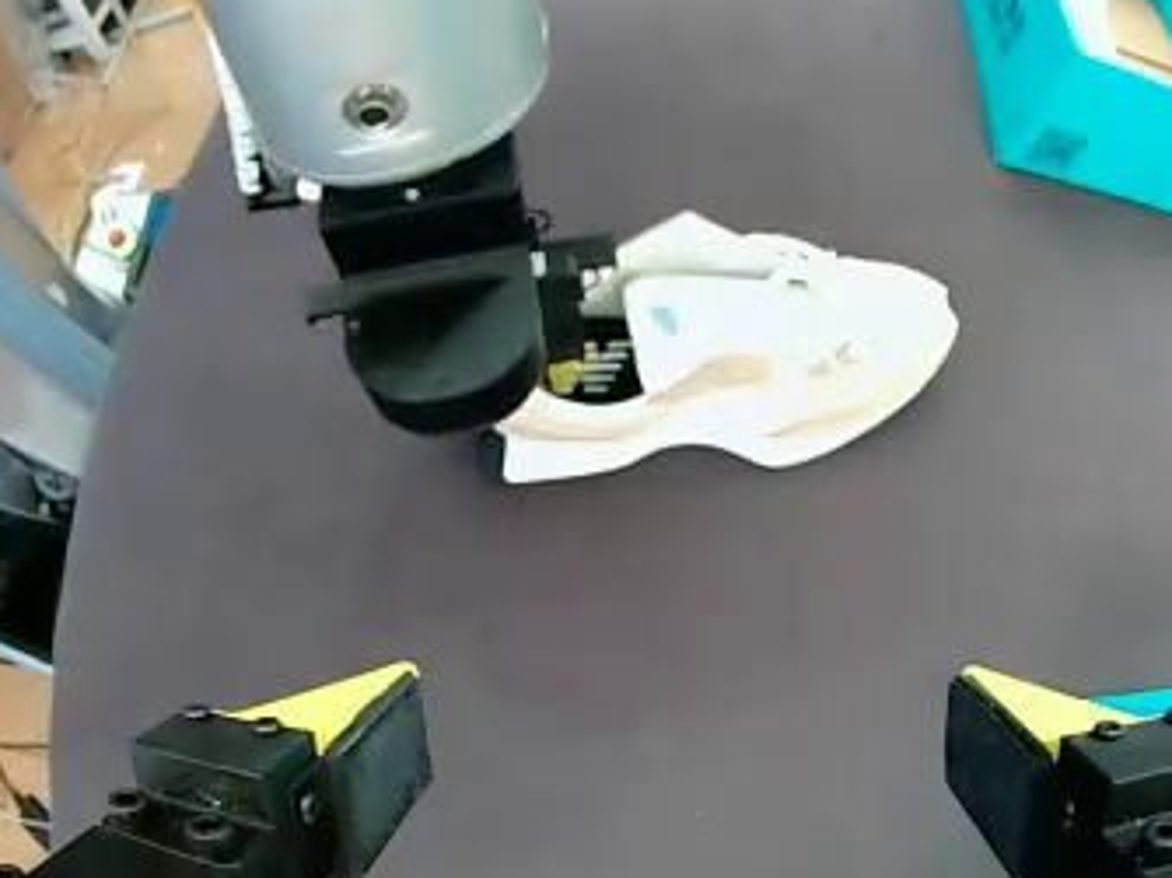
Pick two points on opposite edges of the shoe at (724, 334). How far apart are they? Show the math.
Real span: about 12.5 cm
Opposite edges: (718, 227), (731, 454)
Span in pixels = sqrt((731 - 718)^2 + (454 - 227)^2) = 227 px
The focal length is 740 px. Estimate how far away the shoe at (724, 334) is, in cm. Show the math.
Depth = focal length * real span / span in pixels = 740 * 12.5 / 227 = 40.7 cm
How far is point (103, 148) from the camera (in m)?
1.31
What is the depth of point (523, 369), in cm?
23.7
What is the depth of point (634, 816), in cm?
36.2
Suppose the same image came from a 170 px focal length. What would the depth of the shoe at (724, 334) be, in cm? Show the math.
Depth = focal length * real span / span in pixels = 170 * 12.5 / 227 = 9.4 cm
